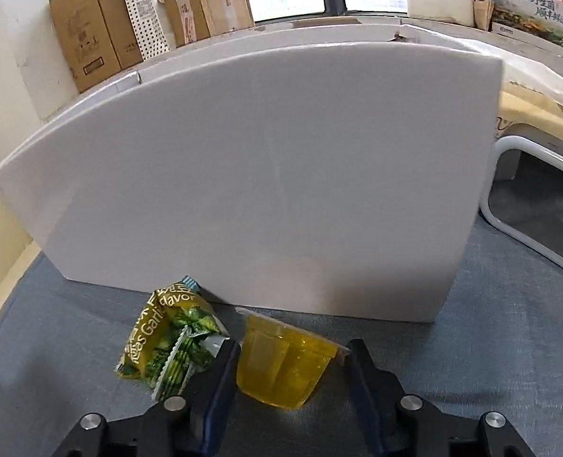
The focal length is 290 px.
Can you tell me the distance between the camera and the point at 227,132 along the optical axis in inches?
3.20

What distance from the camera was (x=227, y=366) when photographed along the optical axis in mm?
93

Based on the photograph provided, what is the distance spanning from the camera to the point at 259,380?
97 mm

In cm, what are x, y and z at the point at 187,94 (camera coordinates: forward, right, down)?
(7.5, -2.7, -3.9)

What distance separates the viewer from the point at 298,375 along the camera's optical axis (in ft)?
0.314

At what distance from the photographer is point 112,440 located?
5.5cm

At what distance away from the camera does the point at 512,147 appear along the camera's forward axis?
125mm

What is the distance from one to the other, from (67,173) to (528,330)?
23.9cm

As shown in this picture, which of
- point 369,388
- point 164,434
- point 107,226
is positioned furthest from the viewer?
point 107,226

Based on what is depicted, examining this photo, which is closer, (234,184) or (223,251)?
(234,184)

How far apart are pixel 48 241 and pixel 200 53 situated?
0.217 m

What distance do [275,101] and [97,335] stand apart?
174mm

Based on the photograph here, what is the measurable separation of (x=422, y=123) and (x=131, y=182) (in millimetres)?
101

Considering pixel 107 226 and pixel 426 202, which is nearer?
pixel 426 202

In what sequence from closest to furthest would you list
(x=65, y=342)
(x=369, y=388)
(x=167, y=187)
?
(x=369, y=388) < (x=167, y=187) < (x=65, y=342)

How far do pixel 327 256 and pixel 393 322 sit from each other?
0.177ft

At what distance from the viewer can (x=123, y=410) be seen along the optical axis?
0.369 ft

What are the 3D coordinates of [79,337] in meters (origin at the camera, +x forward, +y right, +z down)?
(0.153, -0.139, 0.068)

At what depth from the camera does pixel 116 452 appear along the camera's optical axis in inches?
2.12

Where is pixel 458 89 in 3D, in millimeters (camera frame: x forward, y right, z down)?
(56, 42, -36)

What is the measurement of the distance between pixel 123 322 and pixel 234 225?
0.111 metres

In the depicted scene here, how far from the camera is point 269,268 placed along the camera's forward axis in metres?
0.121

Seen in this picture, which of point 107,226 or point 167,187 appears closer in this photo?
point 167,187
